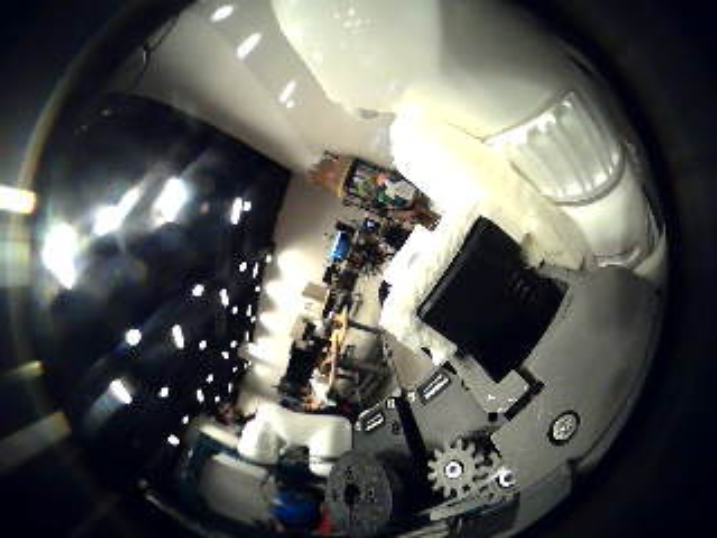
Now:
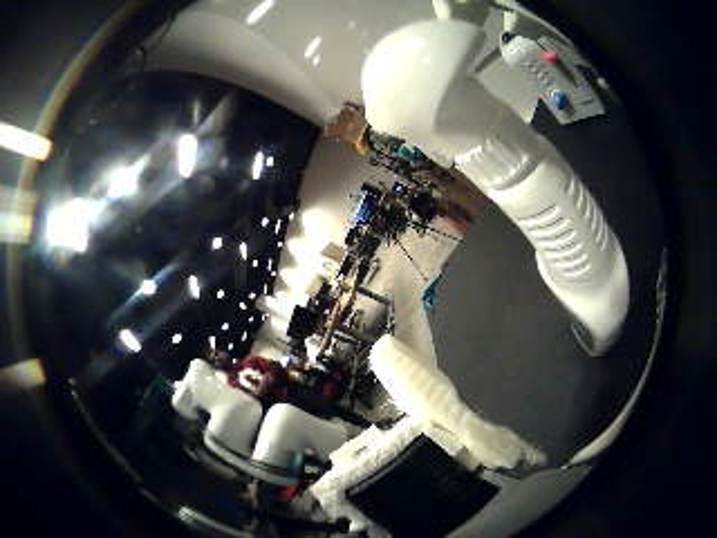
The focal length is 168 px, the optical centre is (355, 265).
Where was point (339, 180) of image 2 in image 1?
[312, 221]
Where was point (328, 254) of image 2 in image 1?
[308, 294]
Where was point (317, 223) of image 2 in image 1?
[294, 263]
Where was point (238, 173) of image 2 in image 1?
[219, 217]
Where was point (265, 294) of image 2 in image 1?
[247, 341]
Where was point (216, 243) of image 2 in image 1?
[198, 290]
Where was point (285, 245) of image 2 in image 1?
[263, 289]
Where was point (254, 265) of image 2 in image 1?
[234, 312]
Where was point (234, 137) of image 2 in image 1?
[216, 180]
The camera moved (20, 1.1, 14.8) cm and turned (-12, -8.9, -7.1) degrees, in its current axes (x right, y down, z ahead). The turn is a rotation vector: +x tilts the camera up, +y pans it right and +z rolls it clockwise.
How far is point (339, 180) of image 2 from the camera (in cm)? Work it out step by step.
In image 1: (312, 221)
Lens distortion: small
With the camera's turn undone = (312, 221) rotated by (12, 8.9, 7.1) degrees = (345, 179)
Shift in x = 345 - 339 = 6 px, too small to triangulate
Depth by eye: about 523.8 cm
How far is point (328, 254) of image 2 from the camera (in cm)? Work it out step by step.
In image 1: (308, 294)
Lens distortion: small
With the camera's turn undone = (308, 294) rotated by (12, 8.9, 7.1) degrees = (335, 254)
Shift in x = 335 - 328 = 7 px, too small to triangulate
Depth by eye: about 561.1 cm
